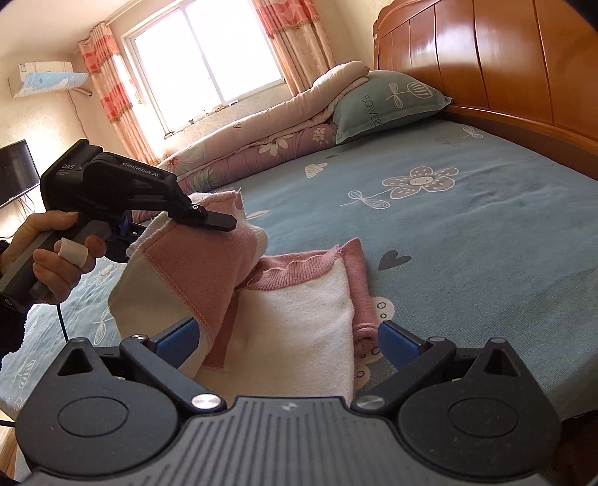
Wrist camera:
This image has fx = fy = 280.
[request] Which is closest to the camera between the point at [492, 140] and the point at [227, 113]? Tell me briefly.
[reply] It looks like the point at [492, 140] is nearer.
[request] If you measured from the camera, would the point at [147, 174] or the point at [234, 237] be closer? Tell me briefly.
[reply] Looks like the point at [147, 174].
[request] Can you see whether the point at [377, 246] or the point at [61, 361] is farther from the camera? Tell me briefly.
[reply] I think the point at [377, 246].
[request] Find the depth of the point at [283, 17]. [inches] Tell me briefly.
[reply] Roughly 70.1 inches from the viewpoint.
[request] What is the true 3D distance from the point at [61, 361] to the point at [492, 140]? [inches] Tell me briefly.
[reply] Just about 31.9 inches.
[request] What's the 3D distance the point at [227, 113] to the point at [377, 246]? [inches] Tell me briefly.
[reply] Around 98.3 inches.
